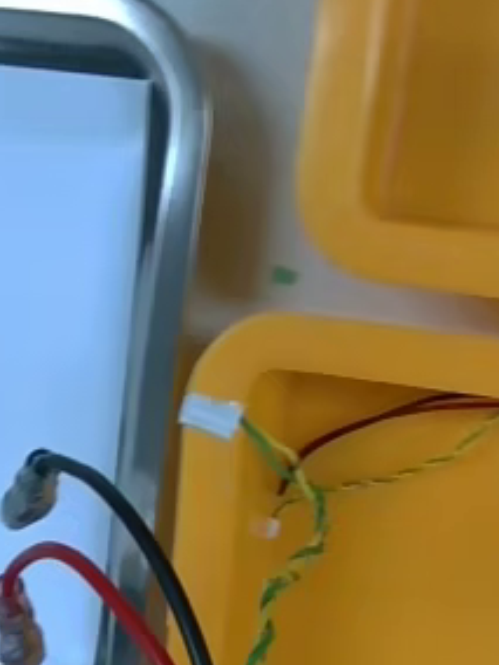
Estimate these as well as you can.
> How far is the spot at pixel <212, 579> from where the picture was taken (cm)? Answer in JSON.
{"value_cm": 25.4}
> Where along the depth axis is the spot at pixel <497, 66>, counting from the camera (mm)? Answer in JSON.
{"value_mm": 294}
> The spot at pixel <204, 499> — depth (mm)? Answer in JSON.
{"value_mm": 253}
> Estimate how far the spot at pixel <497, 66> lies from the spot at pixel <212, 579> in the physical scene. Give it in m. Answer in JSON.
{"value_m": 0.176}
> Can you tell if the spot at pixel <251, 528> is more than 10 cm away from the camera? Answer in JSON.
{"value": true}
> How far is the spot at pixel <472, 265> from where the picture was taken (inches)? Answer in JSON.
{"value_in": 9.3}
